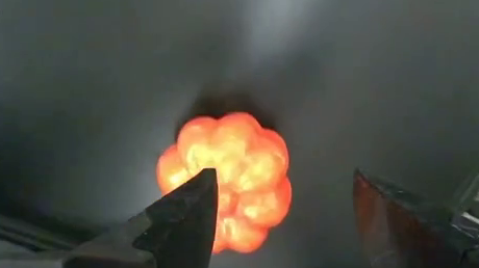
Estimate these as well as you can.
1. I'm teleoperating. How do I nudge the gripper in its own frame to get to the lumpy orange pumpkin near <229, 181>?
Left: 2.4 centimeters, then down: 3.4 centimeters, then forward: 5.9 centimeters
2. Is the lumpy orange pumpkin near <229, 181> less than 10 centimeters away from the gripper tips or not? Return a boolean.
True
